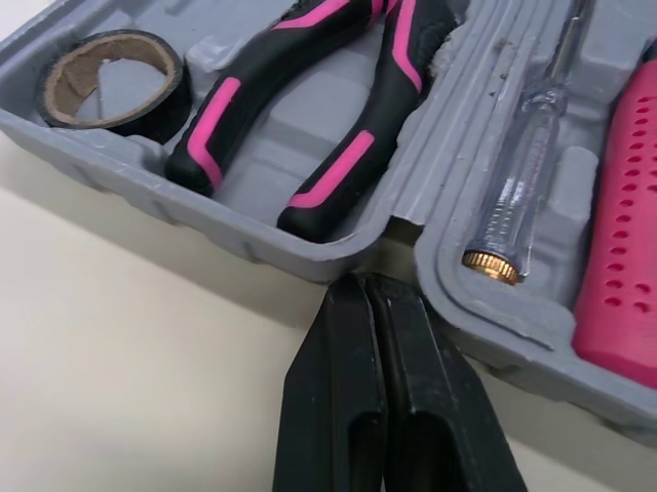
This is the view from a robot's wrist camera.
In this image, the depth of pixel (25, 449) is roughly 8 centimetres.
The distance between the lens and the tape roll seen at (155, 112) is 11 centimetres.
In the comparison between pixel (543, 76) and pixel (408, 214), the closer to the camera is pixel (408, 214).
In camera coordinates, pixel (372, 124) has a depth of 10 centimetres.
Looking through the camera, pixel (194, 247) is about 10 centimetres away.
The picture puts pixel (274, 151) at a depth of 11 centimetres.
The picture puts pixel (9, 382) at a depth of 9 centimetres.
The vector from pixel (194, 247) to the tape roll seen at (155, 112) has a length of 4 centimetres.
